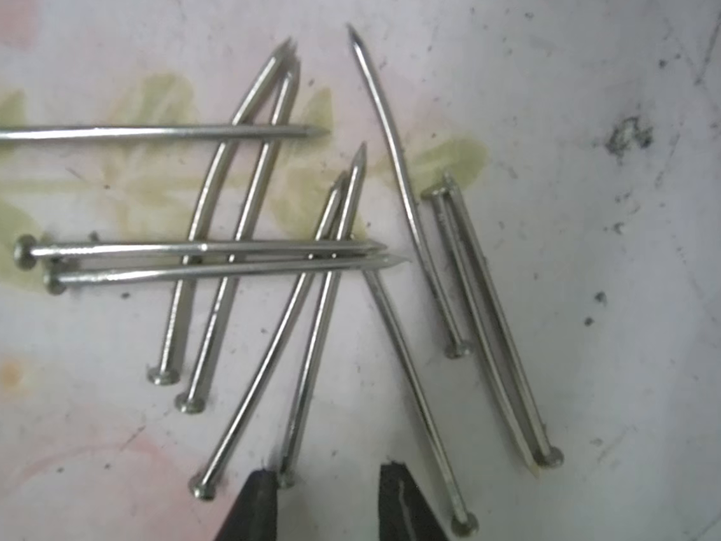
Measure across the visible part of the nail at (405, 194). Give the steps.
Actual span ≈ 7.6 cm
Edges: (351, 26), (459, 357)
Span in the image = sqrt((459 - 351)^2 + (357 - 26)^2) = 348 px
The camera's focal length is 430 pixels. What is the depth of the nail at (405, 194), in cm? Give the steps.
Distance = focal length * actual span / span in the image = 430 * 7.6 / 348 = 9.4 cm
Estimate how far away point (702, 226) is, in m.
0.11
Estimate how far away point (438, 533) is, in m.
0.07
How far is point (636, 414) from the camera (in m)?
0.12
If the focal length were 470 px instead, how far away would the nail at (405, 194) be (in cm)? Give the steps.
Distance = focal length * actual span / span in the image = 470 * 7.6 / 348 = 10.3 cm
